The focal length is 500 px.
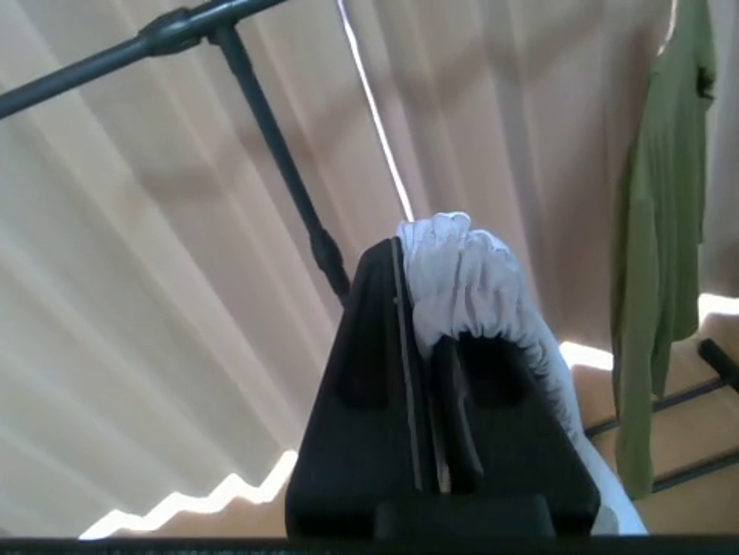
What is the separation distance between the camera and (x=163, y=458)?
128.3cm

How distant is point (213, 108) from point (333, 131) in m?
0.199

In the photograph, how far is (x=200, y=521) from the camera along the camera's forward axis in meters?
1.408

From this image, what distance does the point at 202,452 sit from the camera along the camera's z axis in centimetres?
129.4

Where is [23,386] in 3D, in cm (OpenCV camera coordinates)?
(-72.7, 22.8, 105.0)

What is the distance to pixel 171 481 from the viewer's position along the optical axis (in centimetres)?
135.0

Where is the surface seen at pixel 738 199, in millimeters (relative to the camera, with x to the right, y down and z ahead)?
(825, -174, 1108)

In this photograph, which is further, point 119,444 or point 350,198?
point 119,444

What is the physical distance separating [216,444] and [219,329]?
405 millimetres

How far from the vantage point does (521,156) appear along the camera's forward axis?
93.3 centimetres

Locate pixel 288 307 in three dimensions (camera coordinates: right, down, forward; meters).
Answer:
(-0.171, 0.063, 1.063)

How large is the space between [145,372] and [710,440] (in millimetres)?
1258

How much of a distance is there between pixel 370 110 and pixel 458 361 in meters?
0.786

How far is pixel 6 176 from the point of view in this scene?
785 millimetres

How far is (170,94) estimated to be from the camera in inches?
30.92

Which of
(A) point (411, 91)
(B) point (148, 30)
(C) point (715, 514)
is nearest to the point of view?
(B) point (148, 30)

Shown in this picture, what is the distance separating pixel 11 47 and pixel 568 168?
0.931 metres

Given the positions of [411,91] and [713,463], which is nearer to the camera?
[411,91]

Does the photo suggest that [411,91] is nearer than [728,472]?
Yes

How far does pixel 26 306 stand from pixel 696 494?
139.4 centimetres

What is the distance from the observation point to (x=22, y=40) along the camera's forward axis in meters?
0.661

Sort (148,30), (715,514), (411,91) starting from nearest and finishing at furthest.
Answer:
(148,30)
(411,91)
(715,514)

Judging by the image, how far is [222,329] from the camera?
1052 mm
